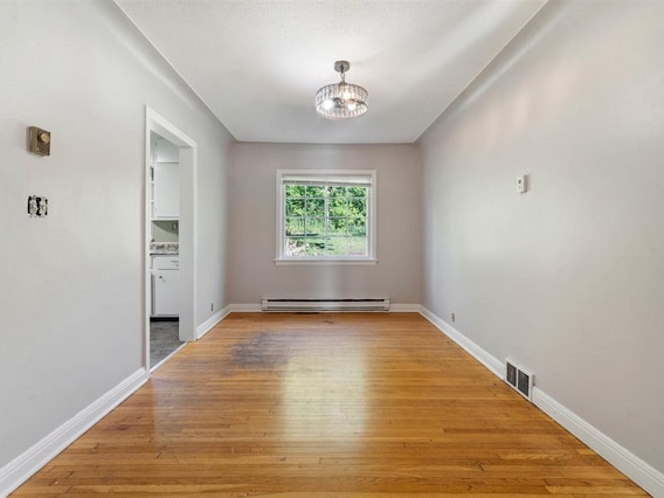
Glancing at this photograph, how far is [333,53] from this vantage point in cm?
248

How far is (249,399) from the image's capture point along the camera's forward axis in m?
2.29

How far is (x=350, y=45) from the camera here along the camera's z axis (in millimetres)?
2376

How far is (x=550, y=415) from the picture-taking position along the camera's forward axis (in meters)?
2.05

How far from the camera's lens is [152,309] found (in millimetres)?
4447

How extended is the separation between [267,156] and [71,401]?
12.9 ft

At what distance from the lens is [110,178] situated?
2.19 m

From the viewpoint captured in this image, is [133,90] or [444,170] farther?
[444,170]

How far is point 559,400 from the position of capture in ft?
6.51

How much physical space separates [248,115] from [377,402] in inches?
132

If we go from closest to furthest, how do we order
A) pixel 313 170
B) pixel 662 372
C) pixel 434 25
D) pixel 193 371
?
pixel 662 372
pixel 434 25
pixel 193 371
pixel 313 170

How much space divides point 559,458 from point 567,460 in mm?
37

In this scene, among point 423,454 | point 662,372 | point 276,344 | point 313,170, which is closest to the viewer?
point 662,372

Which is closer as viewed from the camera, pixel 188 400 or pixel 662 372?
pixel 662 372

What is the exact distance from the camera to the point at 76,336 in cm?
187

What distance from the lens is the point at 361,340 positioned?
3.61 m

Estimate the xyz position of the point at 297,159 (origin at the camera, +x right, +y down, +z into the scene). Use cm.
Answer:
(-53, -138, 498)

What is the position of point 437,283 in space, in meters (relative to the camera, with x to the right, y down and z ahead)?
(1.41, 0.46, 4.27)

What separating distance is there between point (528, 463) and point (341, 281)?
3561 mm

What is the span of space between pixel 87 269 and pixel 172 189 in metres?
2.98

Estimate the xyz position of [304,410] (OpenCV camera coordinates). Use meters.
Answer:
(-0.18, 1.07, 2.12)

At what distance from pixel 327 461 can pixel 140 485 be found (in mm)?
871

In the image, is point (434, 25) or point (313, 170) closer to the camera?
point (434, 25)
